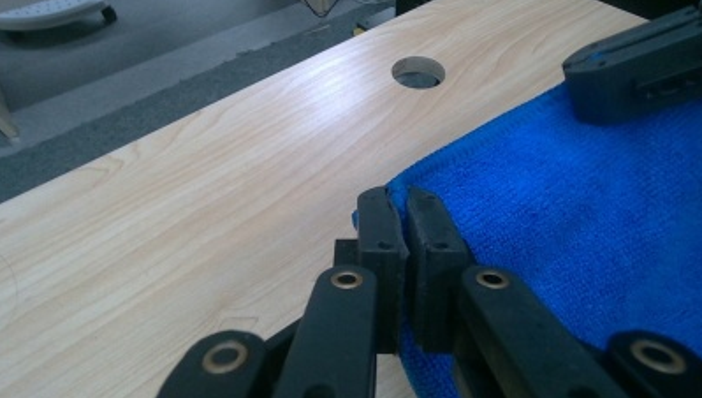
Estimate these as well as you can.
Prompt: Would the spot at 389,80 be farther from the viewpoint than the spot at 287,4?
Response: No

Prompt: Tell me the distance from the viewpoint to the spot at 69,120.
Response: 118.3 centimeters

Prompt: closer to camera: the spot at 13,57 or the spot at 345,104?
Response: The spot at 345,104

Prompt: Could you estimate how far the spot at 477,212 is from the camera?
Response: 11.2 centimeters

